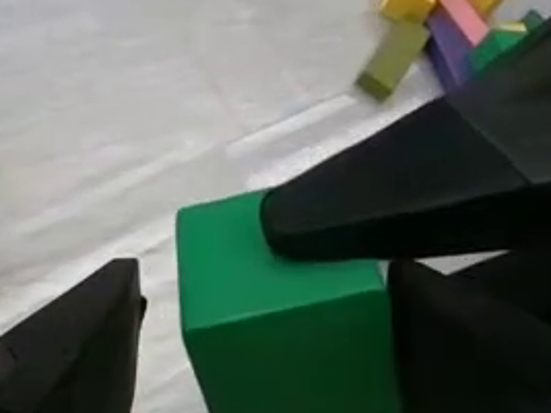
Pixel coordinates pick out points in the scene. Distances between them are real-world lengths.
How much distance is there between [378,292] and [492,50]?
0.42 metres

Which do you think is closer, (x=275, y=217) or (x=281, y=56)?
(x=275, y=217)

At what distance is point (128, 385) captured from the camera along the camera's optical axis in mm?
96

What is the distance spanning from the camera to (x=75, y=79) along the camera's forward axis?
384 millimetres

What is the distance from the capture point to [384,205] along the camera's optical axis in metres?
0.11

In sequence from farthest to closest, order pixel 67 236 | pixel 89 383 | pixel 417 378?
1. pixel 67 236
2. pixel 417 378
3. pixel 89 383

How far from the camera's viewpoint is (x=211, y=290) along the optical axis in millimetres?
108

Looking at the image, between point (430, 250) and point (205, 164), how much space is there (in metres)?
0.30

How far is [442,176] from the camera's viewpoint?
0.11 metres

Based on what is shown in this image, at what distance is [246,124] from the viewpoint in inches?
16.43

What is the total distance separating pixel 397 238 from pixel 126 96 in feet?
1.03

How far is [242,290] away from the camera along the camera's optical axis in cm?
10.7

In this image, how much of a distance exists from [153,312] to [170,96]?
0.449 ft

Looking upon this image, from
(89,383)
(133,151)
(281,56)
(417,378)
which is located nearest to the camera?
(89,383)

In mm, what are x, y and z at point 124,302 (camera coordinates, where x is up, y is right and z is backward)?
(-13, -21, -89)

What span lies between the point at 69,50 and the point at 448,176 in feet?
1.10

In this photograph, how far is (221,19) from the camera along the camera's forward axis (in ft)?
1.46

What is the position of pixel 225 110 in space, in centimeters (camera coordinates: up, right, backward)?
(6.0, -3.2, -41.6)

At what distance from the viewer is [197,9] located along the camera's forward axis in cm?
44.2

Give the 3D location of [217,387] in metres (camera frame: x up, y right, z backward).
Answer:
(-0.029, -0.010, -0.108)

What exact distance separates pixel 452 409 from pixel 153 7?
15.34 inches

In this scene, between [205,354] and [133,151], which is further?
[133,151]

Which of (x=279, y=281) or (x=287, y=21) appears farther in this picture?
(x=287, y=21)
